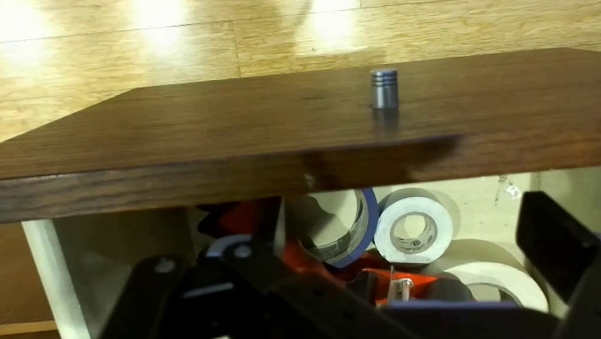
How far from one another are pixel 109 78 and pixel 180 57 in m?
0.187

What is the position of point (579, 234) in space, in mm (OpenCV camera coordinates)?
(81, 19, 123)

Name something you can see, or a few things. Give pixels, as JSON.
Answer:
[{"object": "white tape roll", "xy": [442, 231]}]

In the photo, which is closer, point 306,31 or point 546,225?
point 546,225

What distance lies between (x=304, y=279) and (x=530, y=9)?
1213 millimetres

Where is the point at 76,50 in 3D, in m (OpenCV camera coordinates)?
(-0.544, -0.290, 1.083)

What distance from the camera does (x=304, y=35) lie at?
1.078 meters

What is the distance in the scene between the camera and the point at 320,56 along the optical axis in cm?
109.7

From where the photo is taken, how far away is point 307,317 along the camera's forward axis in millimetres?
86

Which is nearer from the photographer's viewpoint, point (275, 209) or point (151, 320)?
point (151, 320)

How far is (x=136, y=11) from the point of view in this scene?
105.3cm

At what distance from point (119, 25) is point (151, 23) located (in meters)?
0.078

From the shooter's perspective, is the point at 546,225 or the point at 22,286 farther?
the point at 22,286

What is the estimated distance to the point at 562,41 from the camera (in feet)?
3.614

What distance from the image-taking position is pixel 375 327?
81 mm

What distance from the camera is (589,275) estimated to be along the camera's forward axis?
97 mm

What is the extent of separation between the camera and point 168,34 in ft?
3.515

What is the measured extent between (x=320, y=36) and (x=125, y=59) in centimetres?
48.7
